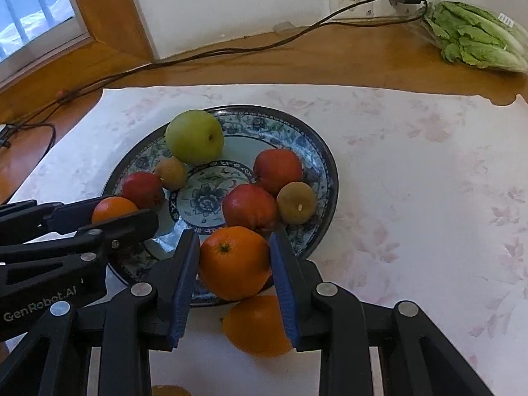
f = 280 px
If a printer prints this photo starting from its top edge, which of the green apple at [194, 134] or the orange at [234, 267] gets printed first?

The green apple.

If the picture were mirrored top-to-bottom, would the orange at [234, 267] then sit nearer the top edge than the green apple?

Yes.

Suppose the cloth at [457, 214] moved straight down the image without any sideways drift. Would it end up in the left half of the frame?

No.

